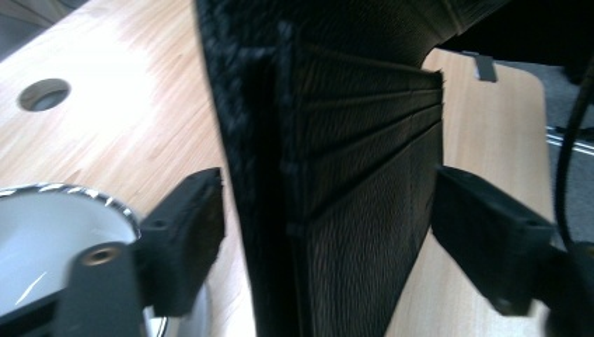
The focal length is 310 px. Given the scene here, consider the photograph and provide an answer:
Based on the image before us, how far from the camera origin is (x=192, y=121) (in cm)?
31.2

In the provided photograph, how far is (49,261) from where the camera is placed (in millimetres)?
185

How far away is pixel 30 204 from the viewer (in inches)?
6.07

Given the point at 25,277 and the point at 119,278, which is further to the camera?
the point at 25,277

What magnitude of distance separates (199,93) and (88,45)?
169 millimetres

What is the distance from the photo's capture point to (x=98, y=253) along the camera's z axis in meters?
0.06

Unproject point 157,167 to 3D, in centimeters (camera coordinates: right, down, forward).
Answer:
(-12.9, -0.1, 28.0)

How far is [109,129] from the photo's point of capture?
0.30 meters

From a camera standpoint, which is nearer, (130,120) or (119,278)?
(119,278)

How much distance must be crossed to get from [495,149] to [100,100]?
41.4cm

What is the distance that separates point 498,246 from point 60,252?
22.5cm

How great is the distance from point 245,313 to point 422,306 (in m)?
0.13

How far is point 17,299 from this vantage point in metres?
0.18

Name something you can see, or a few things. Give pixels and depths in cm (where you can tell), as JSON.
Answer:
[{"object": "round metal-rimmed dish", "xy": [41, 232], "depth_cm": 16.9}, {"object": "card-slot panel", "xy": [364, 174]}]

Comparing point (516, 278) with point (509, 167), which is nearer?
point (516, 278)

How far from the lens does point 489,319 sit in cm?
21.9

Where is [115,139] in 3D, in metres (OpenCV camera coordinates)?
(-0.178, -0.028, 0.296)

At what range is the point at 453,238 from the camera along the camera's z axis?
8.9 centimetres
